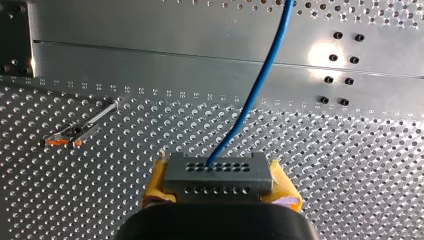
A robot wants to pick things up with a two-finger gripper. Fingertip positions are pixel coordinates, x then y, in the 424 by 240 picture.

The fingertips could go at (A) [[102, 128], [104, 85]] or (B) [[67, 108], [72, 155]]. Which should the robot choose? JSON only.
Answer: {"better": "B", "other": "misses"}

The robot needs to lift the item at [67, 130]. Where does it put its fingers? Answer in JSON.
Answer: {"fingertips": [[59, 146], [83, 120]]}

